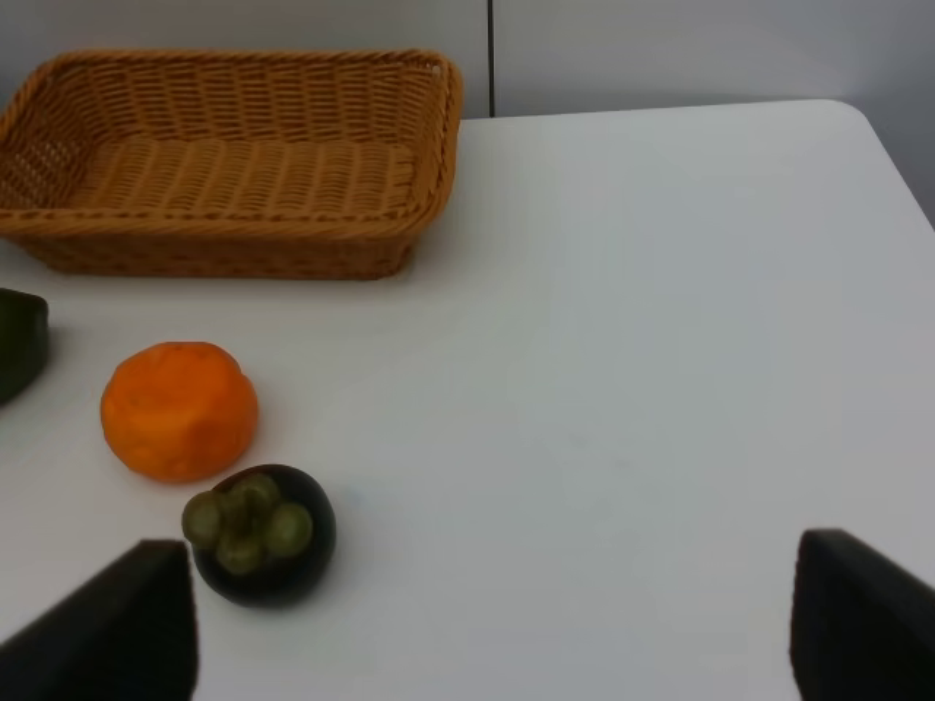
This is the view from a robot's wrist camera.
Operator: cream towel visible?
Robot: Nope
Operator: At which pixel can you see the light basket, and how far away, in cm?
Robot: x=219, y=232, 49 centimeters
